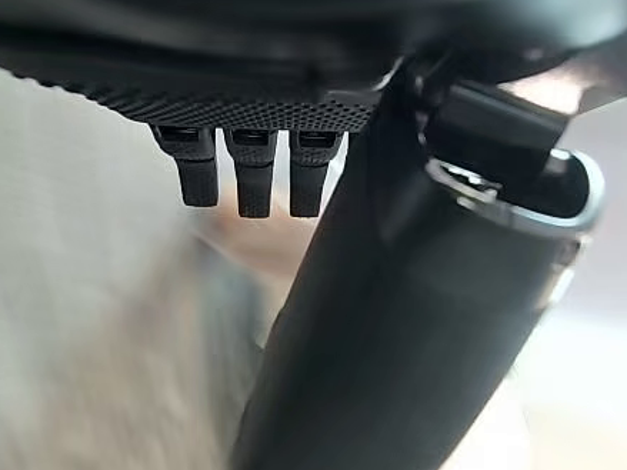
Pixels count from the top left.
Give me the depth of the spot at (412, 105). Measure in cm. 6.1 cm.
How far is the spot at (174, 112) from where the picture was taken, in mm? 87 mm.
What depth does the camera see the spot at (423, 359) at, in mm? 70 mm.
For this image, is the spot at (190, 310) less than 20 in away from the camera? No.
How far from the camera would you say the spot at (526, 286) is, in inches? 2.5 in.
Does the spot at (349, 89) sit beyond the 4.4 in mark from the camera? No.
